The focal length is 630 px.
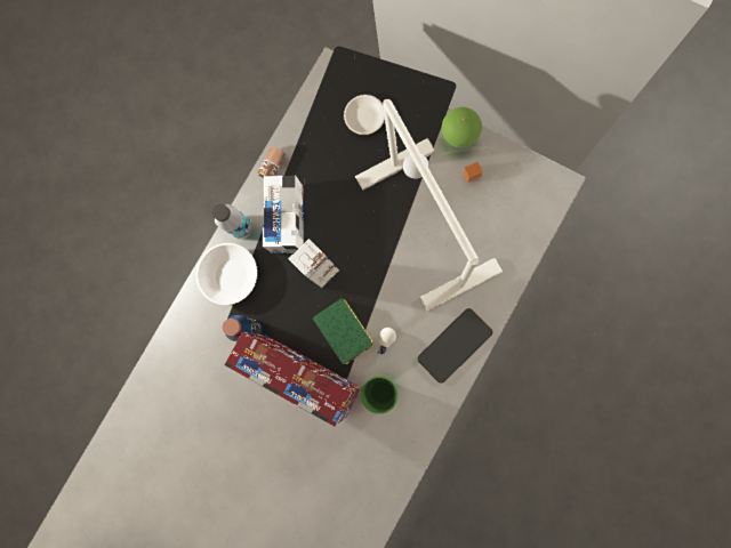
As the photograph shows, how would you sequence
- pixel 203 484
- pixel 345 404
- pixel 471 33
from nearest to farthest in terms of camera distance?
pixel 345 404
pixel 203 484
pixel 471 33

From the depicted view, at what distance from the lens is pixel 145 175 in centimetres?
207.6

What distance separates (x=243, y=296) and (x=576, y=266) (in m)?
1.135

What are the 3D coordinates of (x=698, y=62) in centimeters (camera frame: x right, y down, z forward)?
(104.2, -66.4, 196.7)

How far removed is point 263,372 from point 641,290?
131.7 centimetres

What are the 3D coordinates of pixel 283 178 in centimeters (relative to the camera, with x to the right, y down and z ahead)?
(-15.2, -17.7, 116.8)

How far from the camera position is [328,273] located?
45.73 inches

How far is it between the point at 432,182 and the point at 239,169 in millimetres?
1267

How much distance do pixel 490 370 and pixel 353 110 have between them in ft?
3.206

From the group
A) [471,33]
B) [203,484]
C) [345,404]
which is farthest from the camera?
[471,33]

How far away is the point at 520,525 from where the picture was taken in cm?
182.8

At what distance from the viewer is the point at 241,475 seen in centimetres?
118.1

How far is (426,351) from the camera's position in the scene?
1.175 meters

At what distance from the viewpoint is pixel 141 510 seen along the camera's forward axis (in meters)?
1.189

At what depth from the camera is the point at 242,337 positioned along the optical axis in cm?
104.8

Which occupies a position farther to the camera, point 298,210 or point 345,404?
point 298,210

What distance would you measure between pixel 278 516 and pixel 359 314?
0.404m

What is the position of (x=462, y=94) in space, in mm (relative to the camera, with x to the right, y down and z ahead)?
(252, -470, 1640)

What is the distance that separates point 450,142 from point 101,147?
4.589ft

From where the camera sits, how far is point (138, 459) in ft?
3.944

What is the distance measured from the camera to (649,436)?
6.006 ft

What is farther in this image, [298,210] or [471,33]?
[471,33]
